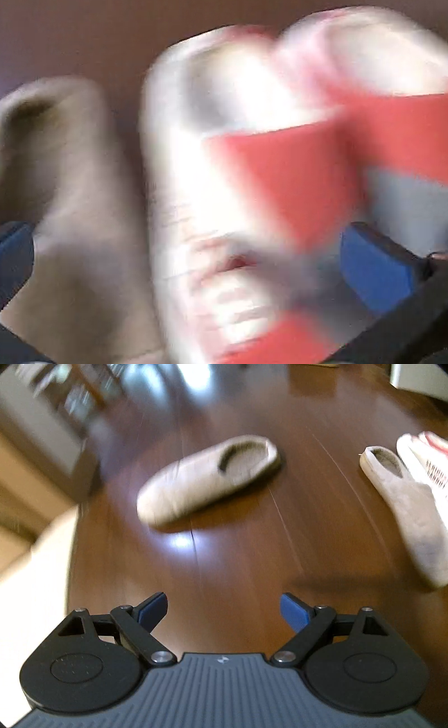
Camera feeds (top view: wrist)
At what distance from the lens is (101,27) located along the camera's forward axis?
44.2 cm

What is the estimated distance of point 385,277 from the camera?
4.28 inches

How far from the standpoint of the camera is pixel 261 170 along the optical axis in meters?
0.247

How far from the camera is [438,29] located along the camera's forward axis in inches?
17.58

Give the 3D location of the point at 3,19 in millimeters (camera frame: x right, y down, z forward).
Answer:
(-212, -153, 446)

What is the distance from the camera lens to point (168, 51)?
429 millimetres

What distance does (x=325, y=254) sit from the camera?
237 millimetres

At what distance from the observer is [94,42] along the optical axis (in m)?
0.434

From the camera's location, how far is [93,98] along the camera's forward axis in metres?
0.407

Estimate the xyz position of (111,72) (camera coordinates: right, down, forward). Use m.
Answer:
(-0.095, -0.091, 0.420)

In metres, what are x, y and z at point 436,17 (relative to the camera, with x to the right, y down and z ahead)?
(0.208, -0.154, 0.453)

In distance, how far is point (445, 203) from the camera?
24.9 centimetres
